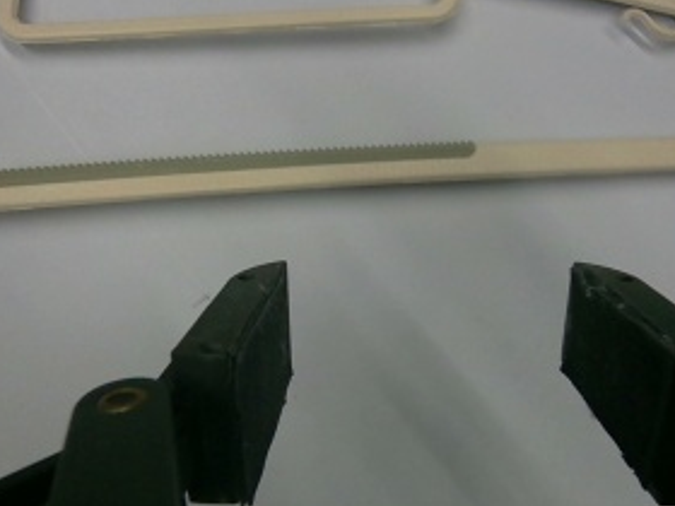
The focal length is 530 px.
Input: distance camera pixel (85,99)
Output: Roughly 7.1 in from the viewpoint.
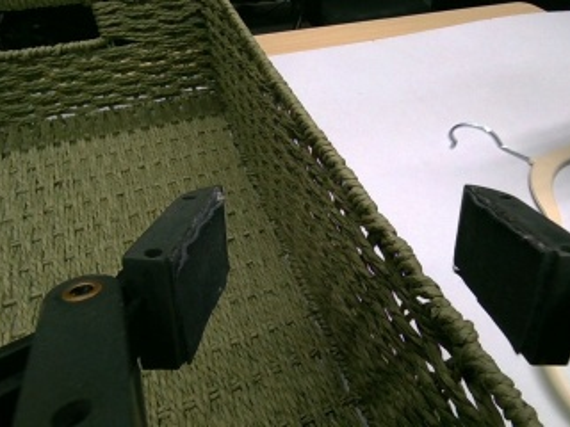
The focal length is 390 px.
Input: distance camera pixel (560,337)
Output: Roughly 2.8 in from the viewpoint.
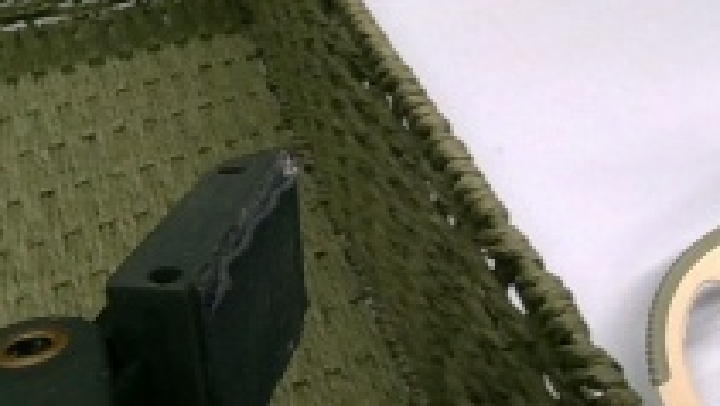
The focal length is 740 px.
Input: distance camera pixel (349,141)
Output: Roughly 9.1 in from the viewpoint.
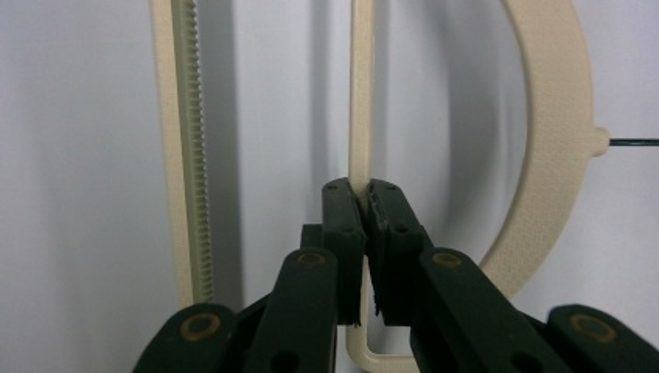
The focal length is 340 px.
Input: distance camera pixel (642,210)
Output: Roughly 5.1 in from the viewpoint.
